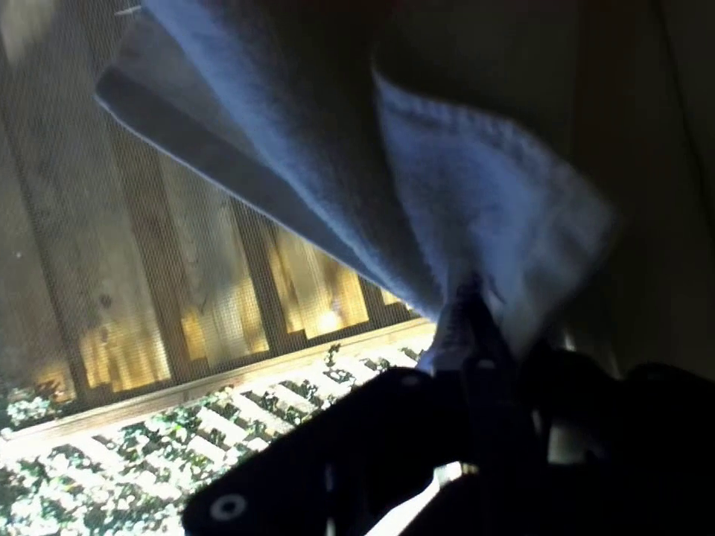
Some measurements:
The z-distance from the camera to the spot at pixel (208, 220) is 1.54 metres.
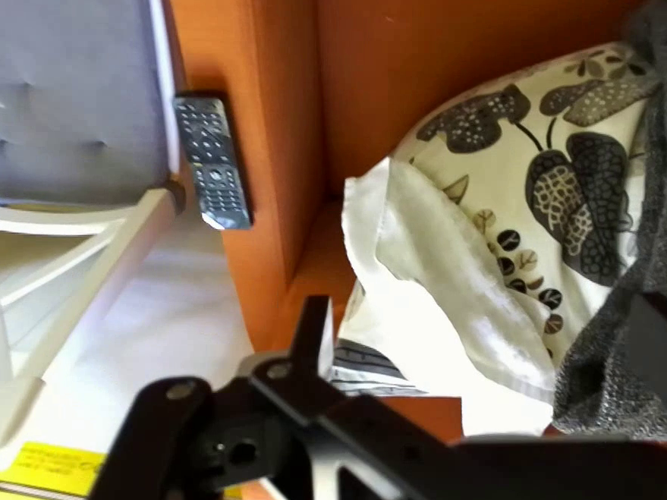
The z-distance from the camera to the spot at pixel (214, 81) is 0.57 metres.
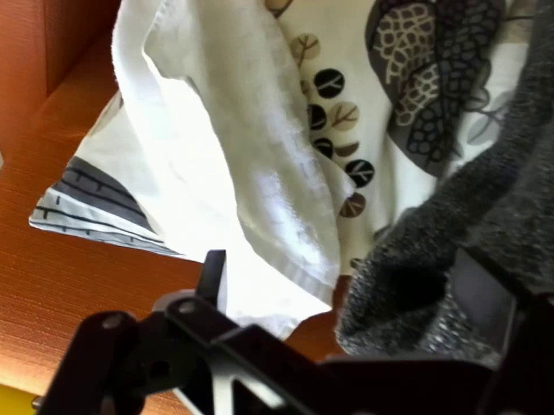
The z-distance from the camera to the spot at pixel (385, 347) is 0.19 metres.
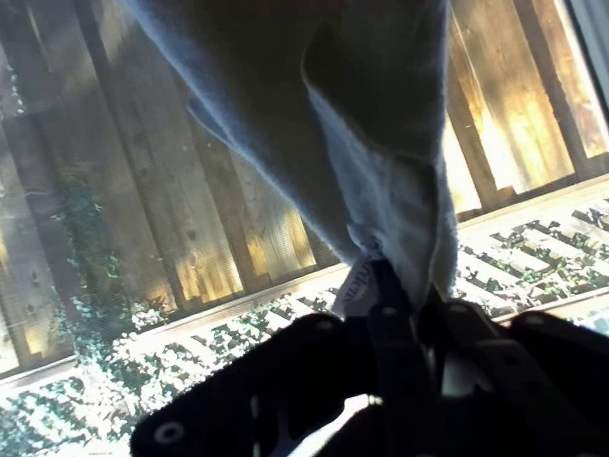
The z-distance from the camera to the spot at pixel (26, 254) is 1.85 metres.
